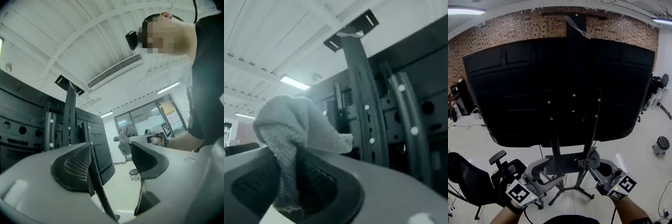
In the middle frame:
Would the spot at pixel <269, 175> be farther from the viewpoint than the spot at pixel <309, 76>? nope
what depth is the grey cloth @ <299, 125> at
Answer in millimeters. about 101 mm
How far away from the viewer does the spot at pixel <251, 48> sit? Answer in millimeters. about 1519 mm
